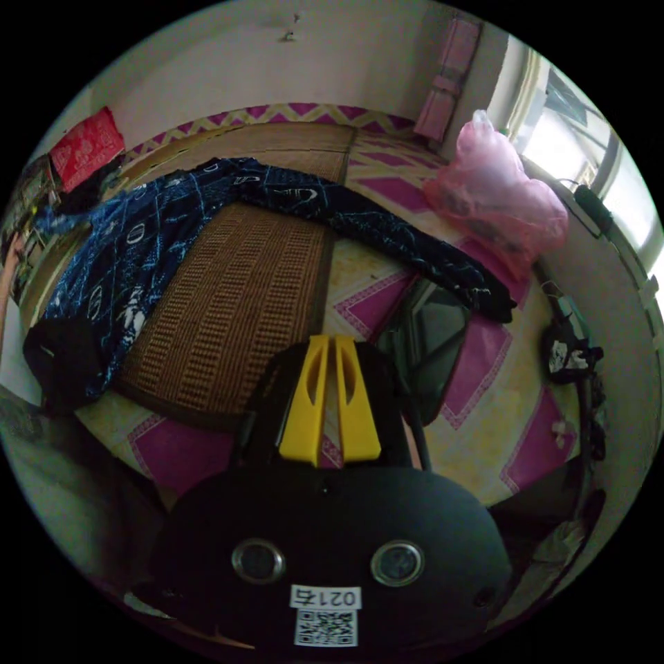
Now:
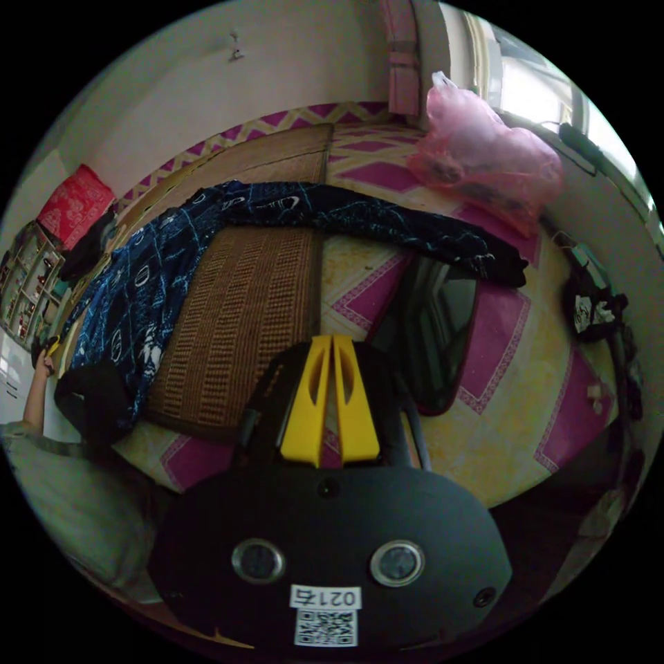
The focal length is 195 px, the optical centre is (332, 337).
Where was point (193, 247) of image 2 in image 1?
[197, 215]
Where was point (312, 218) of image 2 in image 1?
[328, 216]
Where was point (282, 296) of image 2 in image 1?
[287, 286]
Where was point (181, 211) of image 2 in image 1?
[190, 176]
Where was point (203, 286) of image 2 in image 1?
[201, 257]
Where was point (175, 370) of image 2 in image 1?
[157, 341]
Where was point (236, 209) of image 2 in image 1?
[250, 187]
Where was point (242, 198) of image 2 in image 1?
[257, 178]
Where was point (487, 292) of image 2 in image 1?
[476, 323]
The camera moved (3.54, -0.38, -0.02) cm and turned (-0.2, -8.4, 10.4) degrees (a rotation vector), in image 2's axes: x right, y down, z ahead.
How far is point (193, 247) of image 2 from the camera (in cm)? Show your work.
Match in image 1: (197, 215)
Lens distortion: too large to triangulate
Estimated depth ≈ 36.4 cm
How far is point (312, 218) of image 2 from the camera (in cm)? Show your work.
Match in image 1: (328, 216)
Lens distortion: too large to triangulate
Estimated depth ≈ 32.9 cm
